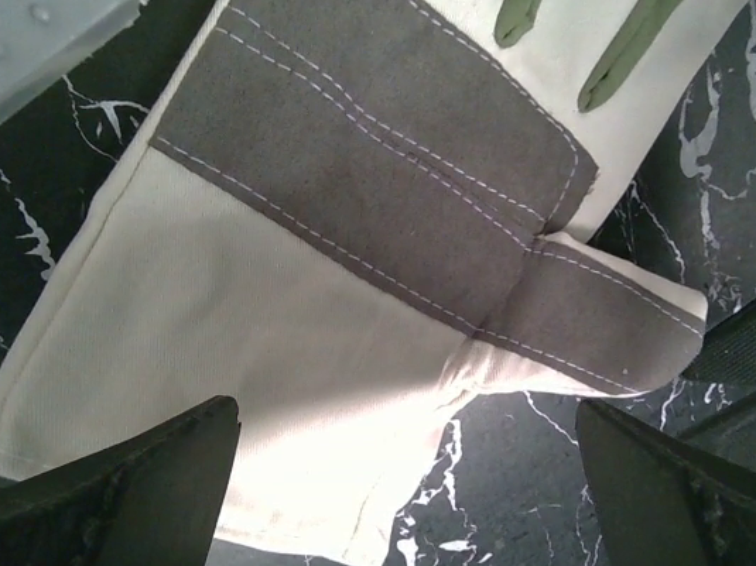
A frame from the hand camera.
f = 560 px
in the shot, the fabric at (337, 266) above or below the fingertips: Above.
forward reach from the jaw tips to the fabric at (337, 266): 33mm.
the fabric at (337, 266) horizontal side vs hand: Left.
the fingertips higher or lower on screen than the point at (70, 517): Higher.
